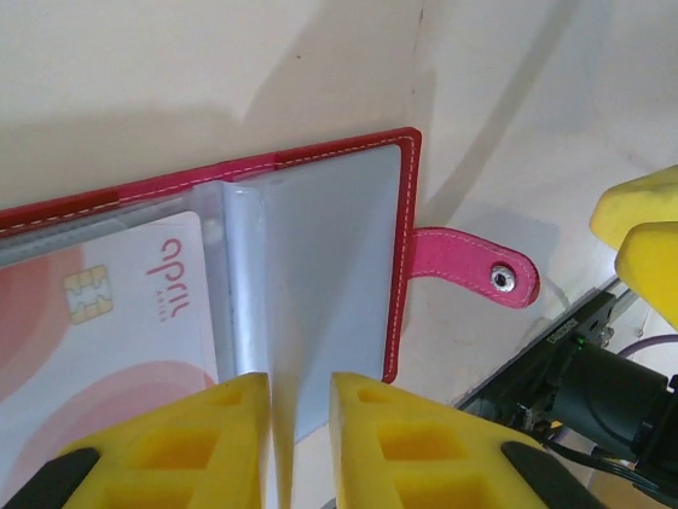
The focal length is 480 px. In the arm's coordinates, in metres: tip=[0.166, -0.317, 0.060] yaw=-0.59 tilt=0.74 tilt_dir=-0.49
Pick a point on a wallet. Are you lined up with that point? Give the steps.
Wallet: at (311, 247)
Going straight down, the gripper lands at: (204, 322)
Error right in the image ≈ 0.032 m
Error up in the image ≈ 0.011 m
Image right, in the arm's axes = (cos(yaw), sin(yaw)) = (cos(-0.59), sin(-0.59)) = (0.831, -0.556)
Image up, in the arm's axes = (-sin(yaw), cos(yaw)) = (0.556, 0.831)
Move = error right · image right + error up · image up = 0.032 · (0.831, -0.556) + 0.011 · (0.556, 0.831) = (0.033, -0.009) m
New position = tip + move = (0.166, -0.317) + (0.033, -0.009) = (0.199, -0.326) m
Length of the move = √(0.033² + (-0.009)²) = 0.034 m
Lined up (within 0.02 m)? 0.034 ≥ 0.02, so no
